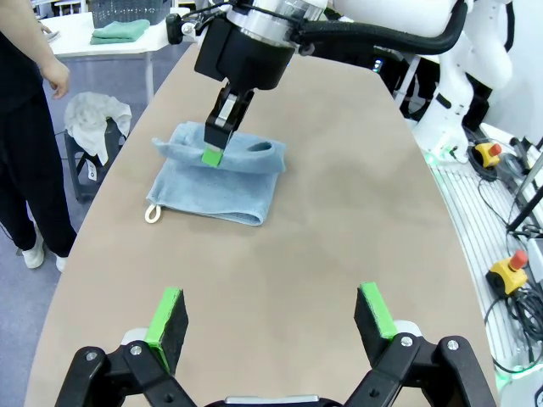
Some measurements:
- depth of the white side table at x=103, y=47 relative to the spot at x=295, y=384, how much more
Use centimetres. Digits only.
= 50.2
